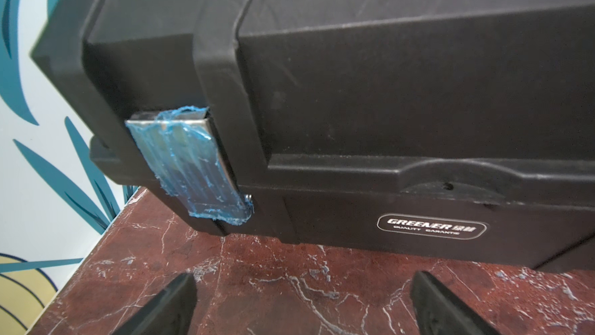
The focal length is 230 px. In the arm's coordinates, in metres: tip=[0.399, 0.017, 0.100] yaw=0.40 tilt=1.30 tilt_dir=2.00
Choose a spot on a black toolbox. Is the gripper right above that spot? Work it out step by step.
Black toolbox: pixel (399, 93)
Spot straight below the gripper: (315, 332)
Gap right in the picture ≈ 0.040 m
Gap up in the picture ≈ 0.037 m
Picture right, in the arm's axes = (cos(yaw), sin(yaw)) = (cos(0.40), sin(0.40)) = (0.921, 0.389)
Picture up, in the arm's axes = (-sin(yaw), cos(yaw)) = (-0.389, 0.921)
Move = gap right * picture right + gap up * picture up = 0.040 * (0.921, 0.389) + 0.037 * (-0.389, 0.921) = (0.022, 0.050) m
New position = tip + move = (0.399, 0.017) + (0.022, 0.050) = (0.421, 0.067) m
Length of the move = sqrt(0.022^2 + 0.050^2) = 0.055 m
Lined up (within 0.02 m)? 0.055 >= 0.02, so no
